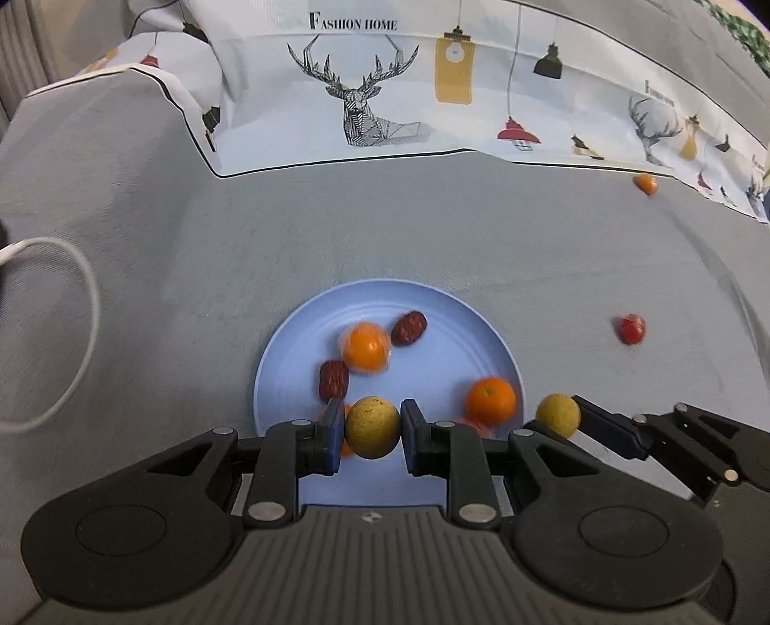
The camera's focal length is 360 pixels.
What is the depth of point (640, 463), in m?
0.24
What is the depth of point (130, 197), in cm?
21.3
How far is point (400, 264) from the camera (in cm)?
33.5
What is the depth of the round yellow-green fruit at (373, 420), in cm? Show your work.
True size ≈ 2.4 cm
Edges: (373, 396), (373, 459)
Size in pixels = 459 − 396 = 63 px
Depth = focal length × true size ÷ size in pixels = 360 × 2.4 ÷ 63 = 13.7 cm
